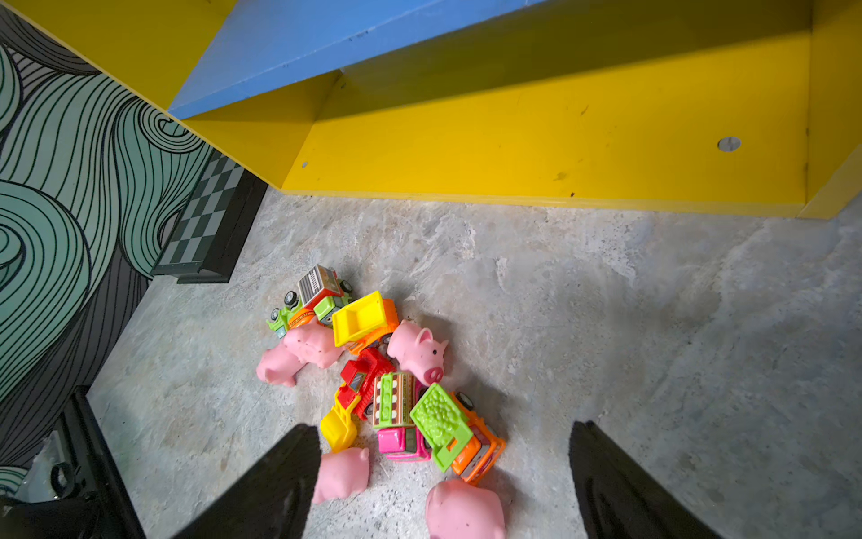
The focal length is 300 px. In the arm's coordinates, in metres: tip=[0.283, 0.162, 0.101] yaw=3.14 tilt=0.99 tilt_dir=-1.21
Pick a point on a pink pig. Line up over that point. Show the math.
Pink pig: pixel (345, 468)
Where the gripper would land: (521, 429)
Offset right in the picture: about -0.113 m
Offset up in the picture: about -0.024 m
Picture right, in the arm's axes = (cos(yaw), sin(yaw)) = (cos(3.14), sin(3.14)) = (-1.000, 0.002)
Picture up, in the arm's axes = (-sin(yaw), cos(yaw)) = (-0.002, -1.000)
Move = offset right * picture right + offset up * picture up = -0.113 * (-1.000, 0.002) + (-0.024) * (-0.002, -1.000) = (0.113, 0.024) m
Target = tip + move = (0.283, 0.162) + (0.113, 0.024) = (0.396, 0.186) m
Distance to move = sqrt(0.113^2 + 0.024^2) = 0.116 m
Lined up already (within 0.02 m)? 0.116 >= 0.02, so no
